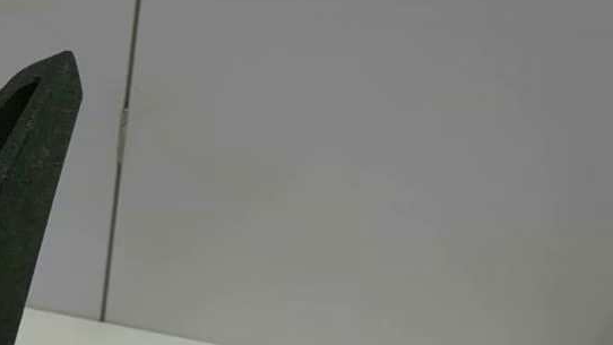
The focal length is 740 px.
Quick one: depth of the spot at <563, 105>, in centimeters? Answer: Approx. 51.9 centimeters.
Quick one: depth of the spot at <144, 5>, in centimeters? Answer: Approx. 49.1 centimeters.
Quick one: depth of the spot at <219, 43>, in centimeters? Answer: Approx. 50.3 centimeters.
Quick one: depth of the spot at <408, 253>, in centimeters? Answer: Approx. 58.8 centimeters.
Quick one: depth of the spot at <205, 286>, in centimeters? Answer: Approx. 61.2 centimeters.
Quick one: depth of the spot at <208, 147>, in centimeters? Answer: Approx. 54.5 centimeters.
